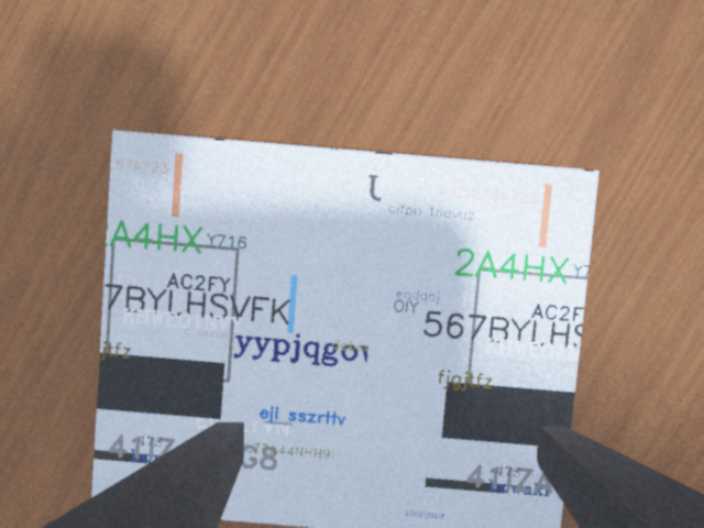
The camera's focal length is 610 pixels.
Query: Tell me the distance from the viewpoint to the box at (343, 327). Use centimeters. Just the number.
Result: 24.5
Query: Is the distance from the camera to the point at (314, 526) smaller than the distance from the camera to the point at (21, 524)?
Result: Yes
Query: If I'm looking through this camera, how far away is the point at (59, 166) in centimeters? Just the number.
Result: 28.6
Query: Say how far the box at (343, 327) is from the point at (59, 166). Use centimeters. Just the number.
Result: 15.7
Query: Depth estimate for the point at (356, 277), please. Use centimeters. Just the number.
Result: 24.4
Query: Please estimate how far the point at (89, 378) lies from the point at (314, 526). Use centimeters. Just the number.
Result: 12.9
